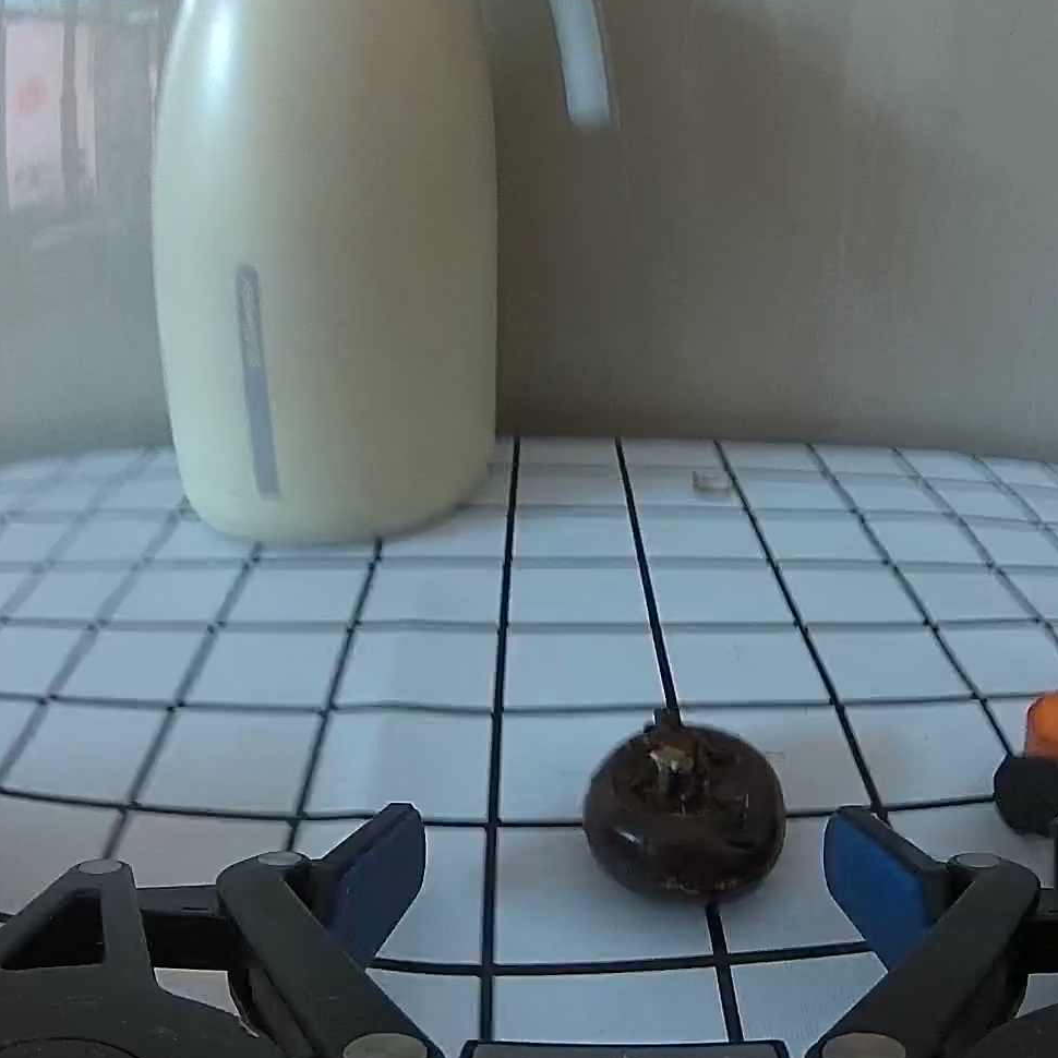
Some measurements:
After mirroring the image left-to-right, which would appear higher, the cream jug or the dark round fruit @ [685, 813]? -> the cream jug
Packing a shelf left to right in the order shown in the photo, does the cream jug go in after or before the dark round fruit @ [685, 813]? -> before
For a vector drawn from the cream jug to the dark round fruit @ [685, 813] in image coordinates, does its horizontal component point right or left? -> right
